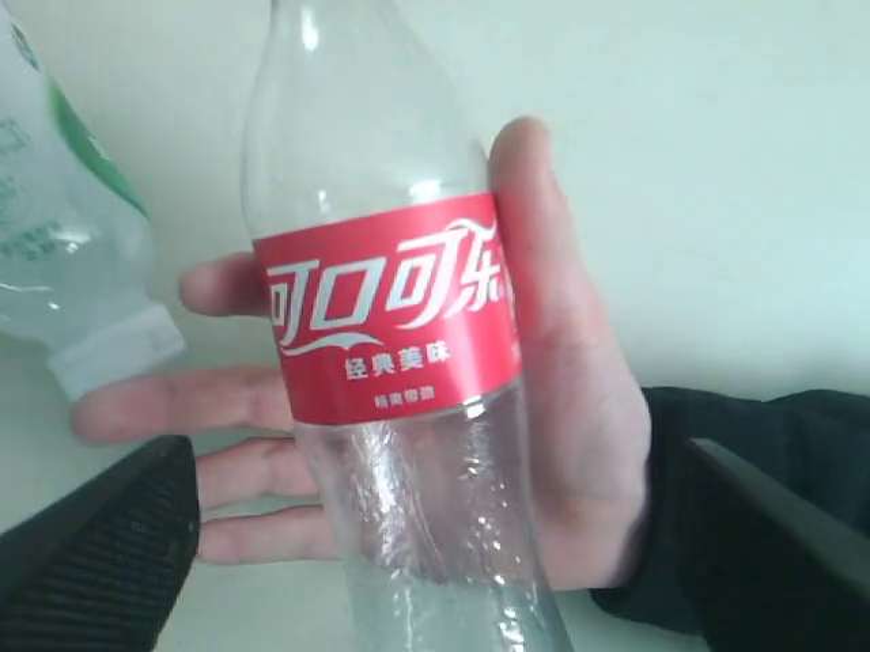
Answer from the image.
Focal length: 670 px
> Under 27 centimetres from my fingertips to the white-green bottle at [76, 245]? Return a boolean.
True
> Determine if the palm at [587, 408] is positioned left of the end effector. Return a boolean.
False
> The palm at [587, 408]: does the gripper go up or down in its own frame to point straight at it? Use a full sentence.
To aim directly at the palm at [587, 408], the end effector must shift, in its own frame, down.
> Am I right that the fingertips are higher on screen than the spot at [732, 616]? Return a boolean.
True.
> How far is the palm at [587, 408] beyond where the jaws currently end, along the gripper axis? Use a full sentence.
The remaining forward travel before the fingers are even with the palm at [587, 408] is 6.5 centimetres.
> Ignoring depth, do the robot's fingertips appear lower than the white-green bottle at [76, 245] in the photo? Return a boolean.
True.
